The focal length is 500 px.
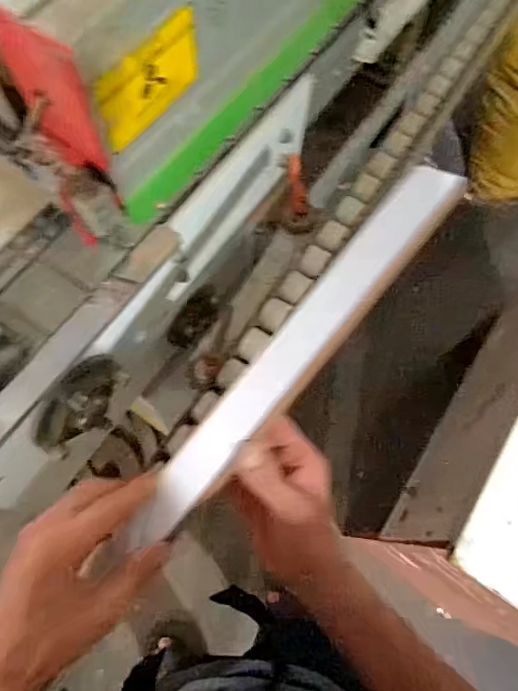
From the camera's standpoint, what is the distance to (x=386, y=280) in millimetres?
366

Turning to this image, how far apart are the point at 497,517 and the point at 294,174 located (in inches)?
21.70

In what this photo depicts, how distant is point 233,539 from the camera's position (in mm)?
604

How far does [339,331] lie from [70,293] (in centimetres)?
31.1

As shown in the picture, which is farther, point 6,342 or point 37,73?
point 6,342

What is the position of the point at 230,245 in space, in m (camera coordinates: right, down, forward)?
(-0.045, -0.156, 0.769)

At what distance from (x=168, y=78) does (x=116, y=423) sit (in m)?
0.522

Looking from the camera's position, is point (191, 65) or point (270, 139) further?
point (270, 139)

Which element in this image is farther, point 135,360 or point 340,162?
point 340,162

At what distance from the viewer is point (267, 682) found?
0.404 m

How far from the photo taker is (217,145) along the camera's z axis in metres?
0.570

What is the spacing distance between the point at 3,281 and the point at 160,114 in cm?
24.6

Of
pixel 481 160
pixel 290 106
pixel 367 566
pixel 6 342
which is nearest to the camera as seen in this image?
pixel 6 342

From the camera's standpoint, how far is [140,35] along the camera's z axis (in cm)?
37.3

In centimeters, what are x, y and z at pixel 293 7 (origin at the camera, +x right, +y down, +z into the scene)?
(3.9, -38.1, 55.3)

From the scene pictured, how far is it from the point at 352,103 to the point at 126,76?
797 mm

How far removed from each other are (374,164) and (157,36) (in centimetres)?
33.4

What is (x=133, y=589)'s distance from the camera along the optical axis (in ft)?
1.089

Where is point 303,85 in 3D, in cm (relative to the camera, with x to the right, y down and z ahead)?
(6.2, -36.0, 68.1)

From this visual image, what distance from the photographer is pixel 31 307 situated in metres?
0.515

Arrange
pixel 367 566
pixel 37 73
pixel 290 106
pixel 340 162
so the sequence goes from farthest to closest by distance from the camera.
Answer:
pixel 367 566
pixel 340 162
pixel 290 106
pixel 37 73

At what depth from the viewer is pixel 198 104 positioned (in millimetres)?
494

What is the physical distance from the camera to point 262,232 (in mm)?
782
